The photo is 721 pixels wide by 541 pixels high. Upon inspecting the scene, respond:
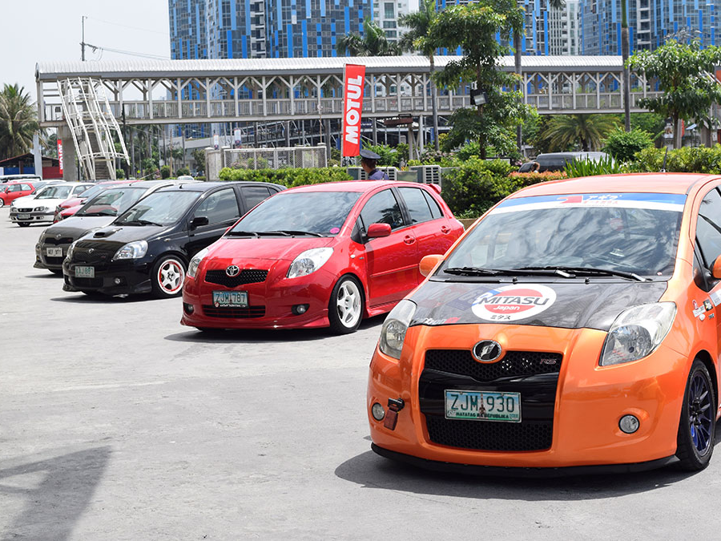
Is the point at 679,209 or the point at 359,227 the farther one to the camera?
the point at 359,227

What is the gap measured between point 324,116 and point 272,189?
4478cm

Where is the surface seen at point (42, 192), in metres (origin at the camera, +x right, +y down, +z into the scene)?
(-11.95, -2.92, 40.65)

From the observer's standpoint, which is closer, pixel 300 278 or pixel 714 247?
pixel 714 247

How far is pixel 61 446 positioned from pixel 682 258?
3.78m

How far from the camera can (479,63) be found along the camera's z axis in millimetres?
29695

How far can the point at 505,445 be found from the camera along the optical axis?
5119 mm

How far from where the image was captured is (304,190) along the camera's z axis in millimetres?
11961

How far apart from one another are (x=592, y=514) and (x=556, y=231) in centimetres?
198

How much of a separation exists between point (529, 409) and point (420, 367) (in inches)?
23.2

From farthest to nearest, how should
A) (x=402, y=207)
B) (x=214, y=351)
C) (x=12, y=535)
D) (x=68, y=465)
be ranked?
1. (x=402, y=207)
2. (x=214, y=351)
3. (x=68, y=465)
4. (x=12, y=535)

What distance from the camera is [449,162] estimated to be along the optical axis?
25.0m

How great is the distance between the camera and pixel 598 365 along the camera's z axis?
4978 millimetres

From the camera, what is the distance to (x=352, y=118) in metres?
23.8

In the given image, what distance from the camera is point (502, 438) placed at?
5.12 meters

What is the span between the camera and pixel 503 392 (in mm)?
5033

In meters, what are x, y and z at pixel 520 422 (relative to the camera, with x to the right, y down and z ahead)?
(0.75, 0.72, 5.03)

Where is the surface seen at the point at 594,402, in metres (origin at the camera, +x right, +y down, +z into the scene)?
(1.09, 0.61, 4.92)

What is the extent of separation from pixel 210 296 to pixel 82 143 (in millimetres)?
47068

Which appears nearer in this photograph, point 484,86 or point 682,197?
point 682,197

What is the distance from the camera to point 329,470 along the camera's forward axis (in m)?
5.67

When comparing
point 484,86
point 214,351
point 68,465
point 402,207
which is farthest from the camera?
point 484,86

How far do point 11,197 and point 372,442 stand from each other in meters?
61.3
